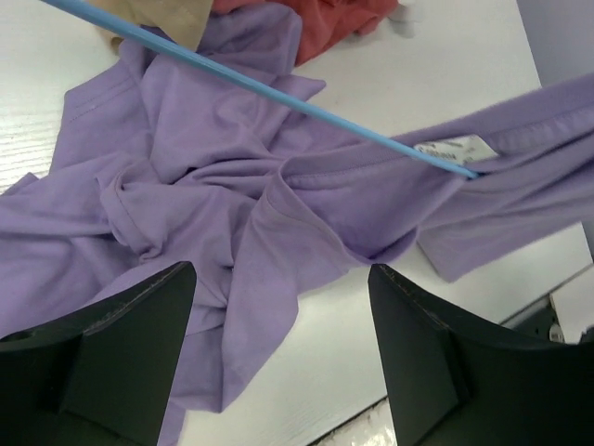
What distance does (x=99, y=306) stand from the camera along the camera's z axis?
3.78 inches

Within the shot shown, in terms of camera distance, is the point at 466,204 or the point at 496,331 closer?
the point at 496,331

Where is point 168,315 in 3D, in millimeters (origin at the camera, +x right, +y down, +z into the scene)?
(-42, 29, 121)

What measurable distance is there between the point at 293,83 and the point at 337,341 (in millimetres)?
230

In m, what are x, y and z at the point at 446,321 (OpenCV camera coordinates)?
(0.037, 0.022, 0.088)

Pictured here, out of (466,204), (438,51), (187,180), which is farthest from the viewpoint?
(438,51)

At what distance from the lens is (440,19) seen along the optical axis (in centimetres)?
46.0

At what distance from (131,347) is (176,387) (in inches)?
7.30

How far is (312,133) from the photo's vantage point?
32.5cm

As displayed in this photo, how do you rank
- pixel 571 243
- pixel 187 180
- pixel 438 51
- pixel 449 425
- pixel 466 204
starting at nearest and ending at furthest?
pixel 449 425, pixel 466 204, pixel 187 180, pixel 438 51, pixel 571 243

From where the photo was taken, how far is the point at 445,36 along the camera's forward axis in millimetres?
460

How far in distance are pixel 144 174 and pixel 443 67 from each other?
393 millimetres

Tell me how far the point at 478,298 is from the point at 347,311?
18.6 centimetres

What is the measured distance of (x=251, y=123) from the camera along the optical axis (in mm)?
282

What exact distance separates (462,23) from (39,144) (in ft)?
1.681

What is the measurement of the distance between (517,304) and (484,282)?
0.067 meters

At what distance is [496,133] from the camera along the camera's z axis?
6.46 inches

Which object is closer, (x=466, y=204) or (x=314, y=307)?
(x=466, y=204)

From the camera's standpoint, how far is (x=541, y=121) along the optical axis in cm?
15.4

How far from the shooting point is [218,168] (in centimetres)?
25.5

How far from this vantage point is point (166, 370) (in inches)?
4.79

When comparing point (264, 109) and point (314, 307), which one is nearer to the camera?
point (264, 109)

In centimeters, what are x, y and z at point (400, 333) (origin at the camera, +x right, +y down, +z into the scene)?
(3.3, 3.2, 11.1)
